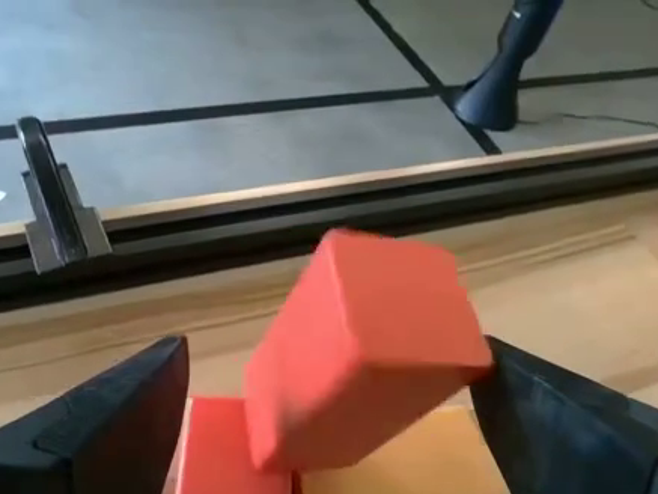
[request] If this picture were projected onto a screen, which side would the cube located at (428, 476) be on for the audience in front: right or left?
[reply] Right.
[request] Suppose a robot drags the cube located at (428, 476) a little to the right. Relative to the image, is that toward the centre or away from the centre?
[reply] Away from the centre.
